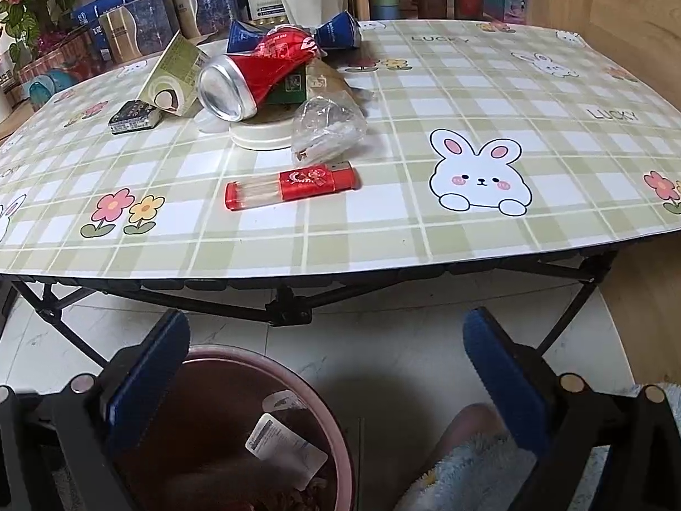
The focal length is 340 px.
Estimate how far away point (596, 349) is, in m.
0.531
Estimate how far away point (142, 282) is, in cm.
18.4
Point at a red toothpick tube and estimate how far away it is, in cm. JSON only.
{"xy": [316, 180], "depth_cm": 21.5}
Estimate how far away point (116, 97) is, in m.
0.451
